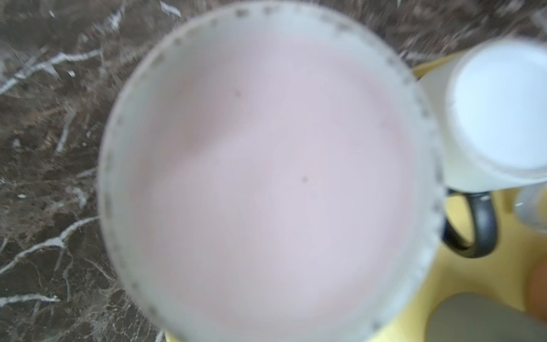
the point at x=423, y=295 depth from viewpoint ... 21.2cm.
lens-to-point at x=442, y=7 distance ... 24.2cm.
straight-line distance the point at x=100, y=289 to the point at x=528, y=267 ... 36.5cm.
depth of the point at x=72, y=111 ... 22.3cm.
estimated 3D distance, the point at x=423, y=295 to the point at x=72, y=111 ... 36.0cm.
